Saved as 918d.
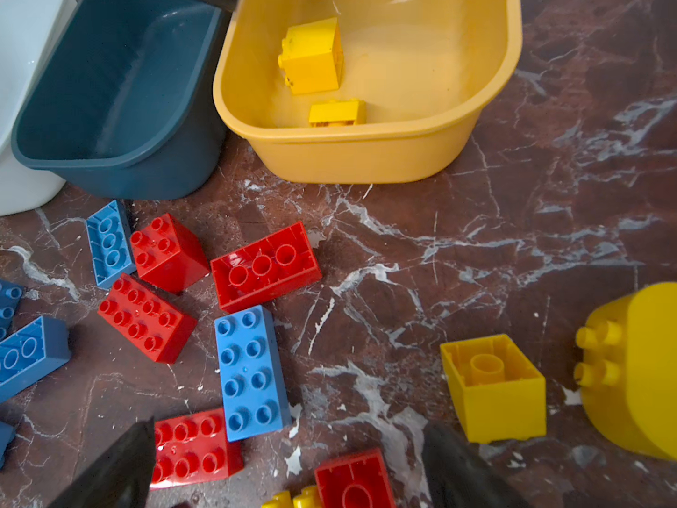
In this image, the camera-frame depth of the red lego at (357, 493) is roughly 0.147 metres.
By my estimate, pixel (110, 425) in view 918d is 0.186 metres from the camera.
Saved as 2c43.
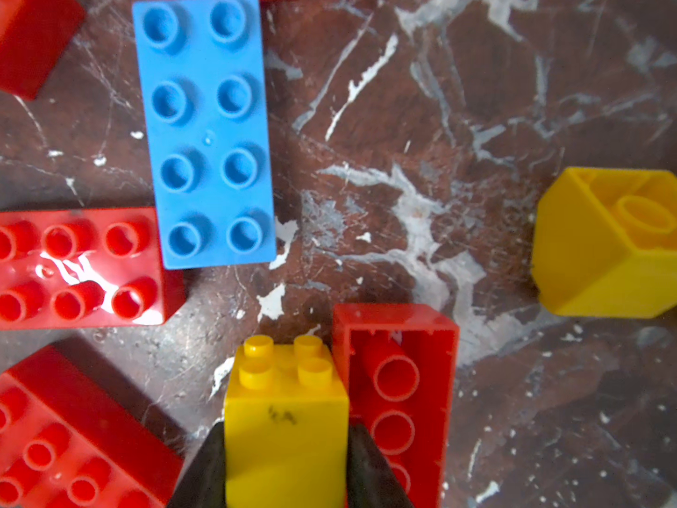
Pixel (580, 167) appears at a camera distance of 0.119 metres.
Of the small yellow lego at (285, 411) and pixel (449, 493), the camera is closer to the small yellow lego at (285, 411).
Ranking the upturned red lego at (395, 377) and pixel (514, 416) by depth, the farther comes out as pixel (514, 416).
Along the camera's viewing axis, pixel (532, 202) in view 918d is 0.206 metres out.
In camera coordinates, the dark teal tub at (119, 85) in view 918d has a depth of 0.292 metres.
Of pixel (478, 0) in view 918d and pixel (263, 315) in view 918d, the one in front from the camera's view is pixel (263, 315) in view 918d.
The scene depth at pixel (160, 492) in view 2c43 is 0.094 metres.
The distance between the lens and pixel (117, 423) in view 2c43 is 0.097 metres.
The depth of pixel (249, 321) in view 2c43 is 0.106 metres.
